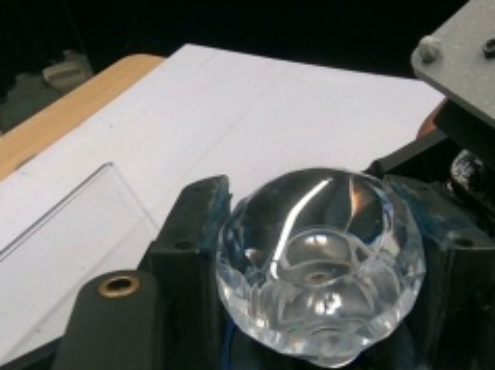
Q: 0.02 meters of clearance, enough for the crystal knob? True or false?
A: false
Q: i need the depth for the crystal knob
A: around 0.090 meters
